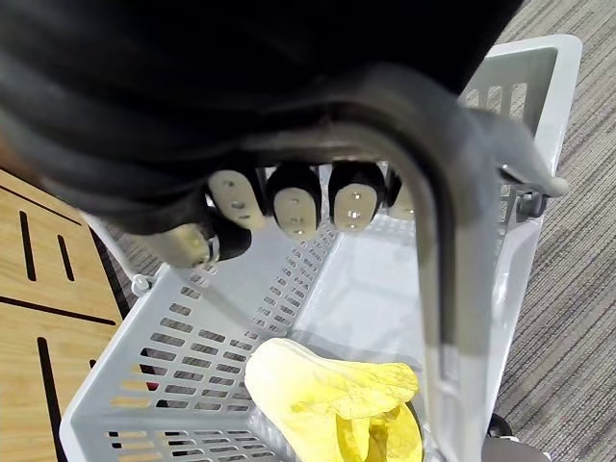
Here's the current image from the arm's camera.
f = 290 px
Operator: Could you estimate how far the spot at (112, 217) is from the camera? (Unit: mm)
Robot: 70
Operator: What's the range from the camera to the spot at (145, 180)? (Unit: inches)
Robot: 2.4
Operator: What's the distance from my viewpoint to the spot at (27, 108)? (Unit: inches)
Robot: 1.9
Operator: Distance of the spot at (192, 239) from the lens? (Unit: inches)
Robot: 3.5
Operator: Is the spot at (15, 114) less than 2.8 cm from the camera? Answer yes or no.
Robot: no
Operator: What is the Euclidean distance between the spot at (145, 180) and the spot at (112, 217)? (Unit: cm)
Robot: 1.6
